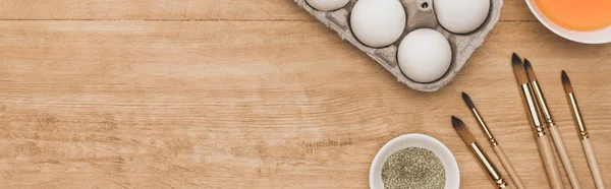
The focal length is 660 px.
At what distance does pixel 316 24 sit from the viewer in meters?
0.89

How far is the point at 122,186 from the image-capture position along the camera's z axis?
90 centimetres

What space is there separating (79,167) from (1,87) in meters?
0.16

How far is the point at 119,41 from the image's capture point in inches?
36.0

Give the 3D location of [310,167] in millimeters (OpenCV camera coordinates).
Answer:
(6, 97, 875)

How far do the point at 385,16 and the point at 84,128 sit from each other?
44 cm

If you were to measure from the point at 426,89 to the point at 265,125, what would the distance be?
0.22 m

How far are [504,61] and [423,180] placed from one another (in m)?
0.19

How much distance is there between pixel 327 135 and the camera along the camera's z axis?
2.88 feet

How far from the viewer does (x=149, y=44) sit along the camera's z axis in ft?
2.98

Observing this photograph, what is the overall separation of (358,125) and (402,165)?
77mm

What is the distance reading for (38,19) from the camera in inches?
36.5

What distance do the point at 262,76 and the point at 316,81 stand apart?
0.24 ft

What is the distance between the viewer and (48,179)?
908 millimetres

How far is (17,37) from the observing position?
0.93 metres

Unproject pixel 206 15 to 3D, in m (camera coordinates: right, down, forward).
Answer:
(-0.14, -0.11, 0.90)

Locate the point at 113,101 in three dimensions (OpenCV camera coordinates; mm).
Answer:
(-264, 9, 908)

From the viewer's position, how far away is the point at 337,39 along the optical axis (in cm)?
89
